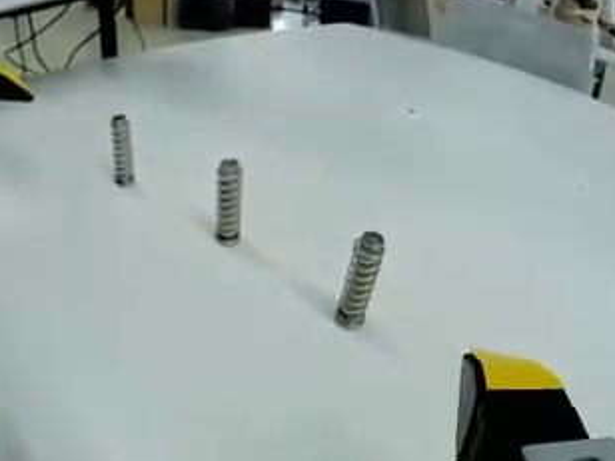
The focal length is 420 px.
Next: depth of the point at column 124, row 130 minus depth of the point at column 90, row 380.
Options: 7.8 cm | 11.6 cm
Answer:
11.6 cm
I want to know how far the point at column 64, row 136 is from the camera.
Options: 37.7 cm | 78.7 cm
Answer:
37.7 cm
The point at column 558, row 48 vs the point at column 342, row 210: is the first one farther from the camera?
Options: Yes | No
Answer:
Yes
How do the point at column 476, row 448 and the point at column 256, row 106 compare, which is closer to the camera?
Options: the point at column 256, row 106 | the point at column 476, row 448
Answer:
the point at column 476, row 448
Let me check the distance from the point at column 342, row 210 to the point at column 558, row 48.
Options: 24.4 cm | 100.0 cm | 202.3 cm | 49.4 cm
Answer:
100.0 cm
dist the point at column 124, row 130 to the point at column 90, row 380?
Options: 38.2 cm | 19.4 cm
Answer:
19.4 cm
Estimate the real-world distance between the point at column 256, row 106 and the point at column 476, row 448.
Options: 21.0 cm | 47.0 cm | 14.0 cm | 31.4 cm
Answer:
47.0 cm
